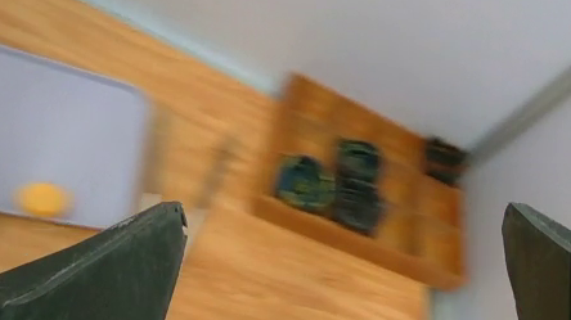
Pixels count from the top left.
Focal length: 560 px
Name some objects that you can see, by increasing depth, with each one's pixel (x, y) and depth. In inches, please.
- yellow round object: [41, 199]; 23.1 in
- black round object: [302, 183]; 29.9 in
- black round object: [356, 206]; 30.8 in
- black round object: [356, 160]; 32.8 in
- wooden compartment tray: [419, 235]; 33.4 in

